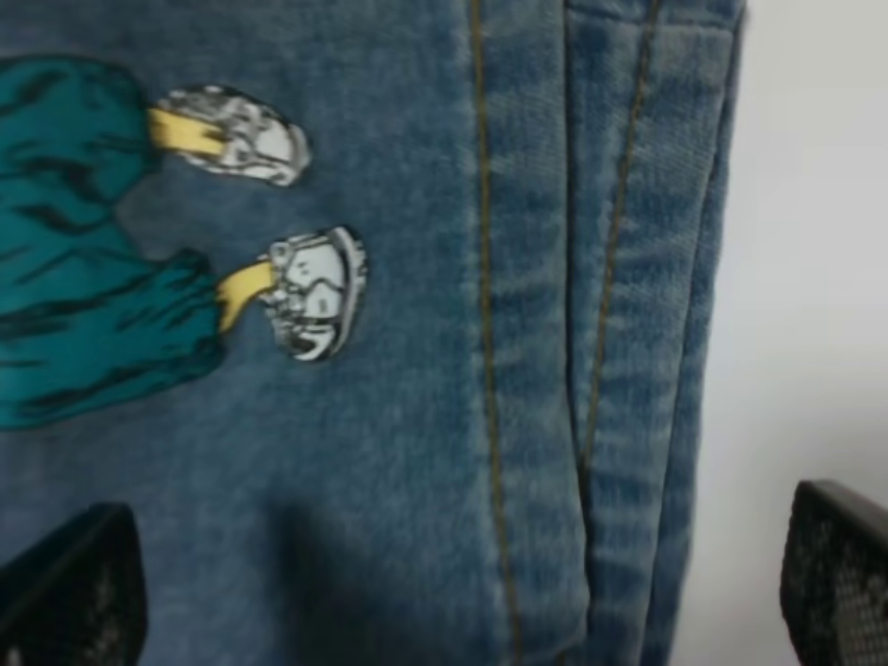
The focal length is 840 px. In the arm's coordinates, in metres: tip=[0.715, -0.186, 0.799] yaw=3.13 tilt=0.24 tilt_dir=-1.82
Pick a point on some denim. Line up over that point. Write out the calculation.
Denim: at (461, 491)
Where the gripper would land: (439, 453)
Offset right in the image ≈ 0.004 m
Offset up in the image ≈ -0.008 m
Image right, in the arm's axes = (cos(yaw), sin(yaw)) = (cos(3.13), sin(3.13)) = (-1.000, 0.012)
Image up, in the arm's axes = (-sin(yaw), cos(yaw)) = (-0.012, -1.000)
Move = offset right · image right + offset up · image up = 0.004 · (-1.000, 0.012) + (-0.008) · (-0.012, -1.000) = (-0.004, 0.008) m
New position = tip + move = (0.715, -0.186) + (-0.004, 0.008) = (0.711, -0.178) m
Length of the move = √((-0.004)² + 0.008²) = 0.009 m
Already lined up (within 0.02 m)? 0.009 < 0.02, so yes
